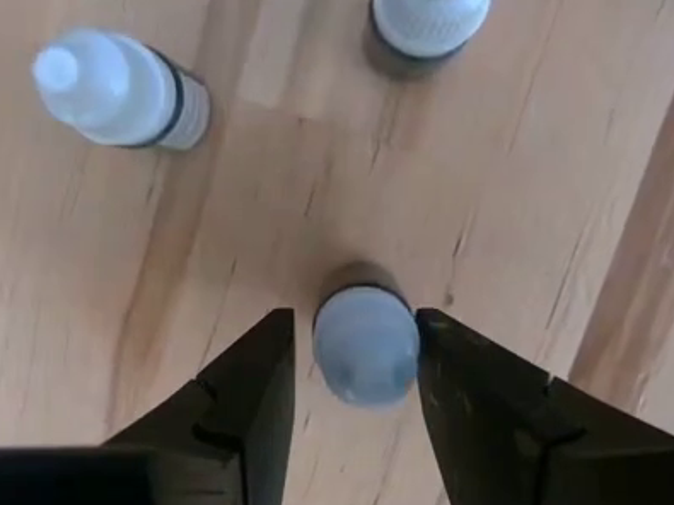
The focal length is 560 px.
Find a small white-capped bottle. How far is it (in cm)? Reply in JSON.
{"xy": [115, 89], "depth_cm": 8.0}
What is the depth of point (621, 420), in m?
0.062
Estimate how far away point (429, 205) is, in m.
0.118
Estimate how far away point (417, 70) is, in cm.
11.5
